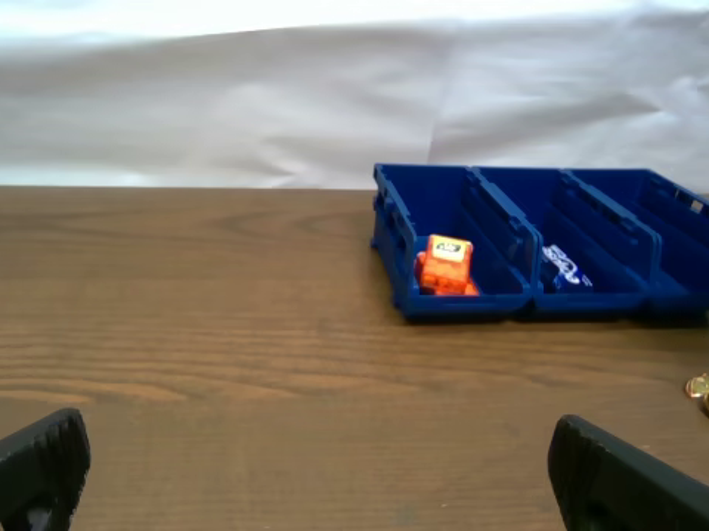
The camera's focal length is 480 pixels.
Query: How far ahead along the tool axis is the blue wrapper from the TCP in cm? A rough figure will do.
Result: 30 centimetres or so.
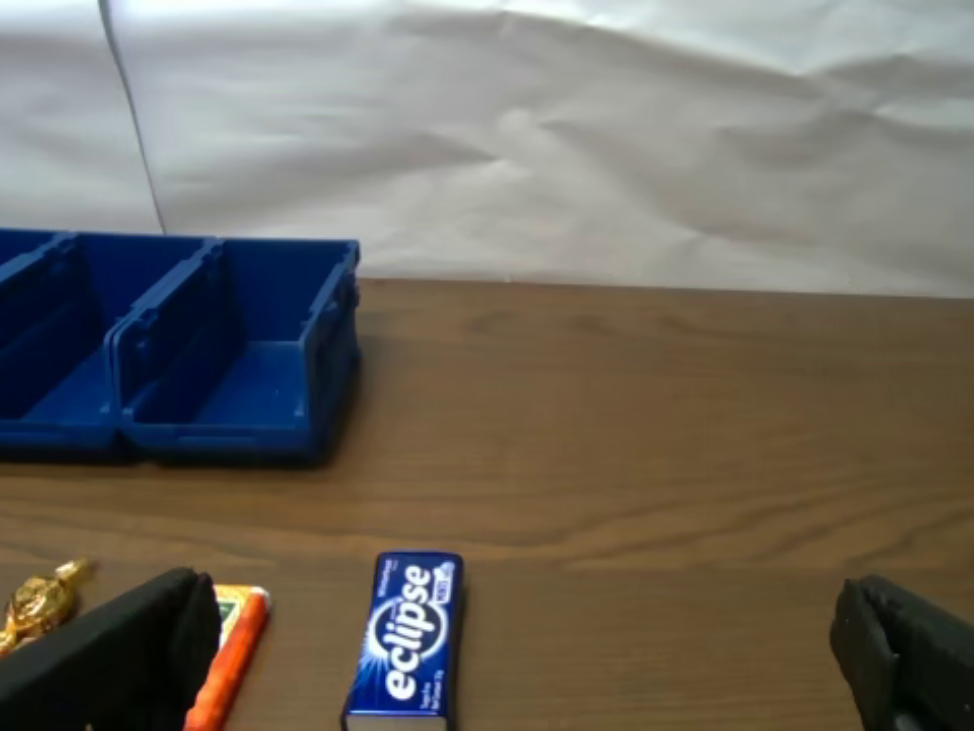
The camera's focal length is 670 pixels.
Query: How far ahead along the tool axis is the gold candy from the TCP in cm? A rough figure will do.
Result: 12 centimetres or so.
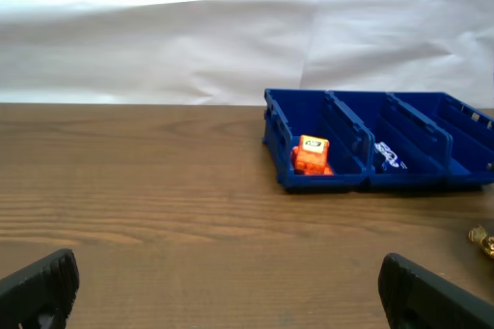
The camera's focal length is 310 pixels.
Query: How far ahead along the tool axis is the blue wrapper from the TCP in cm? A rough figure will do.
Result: 30 centimetres or so.
